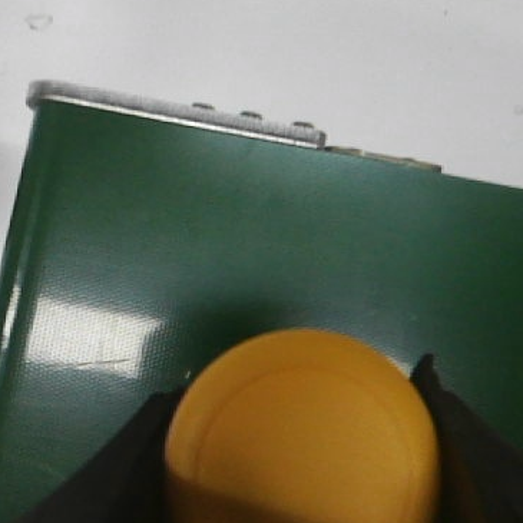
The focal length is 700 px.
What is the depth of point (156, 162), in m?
0.188
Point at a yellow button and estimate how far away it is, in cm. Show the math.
Location: (301, 440)
Endpoints: (168, 476), (437, 476)
Size in pixels = 437 − 168 = 269 px
Actual size ≈ 4.0 cm
Distance from the camera = focal length × actual size / size in pixels = 700 × 4.0 / 269 = 10.4 cm
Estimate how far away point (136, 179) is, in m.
0.187
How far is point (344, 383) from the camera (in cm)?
10.7
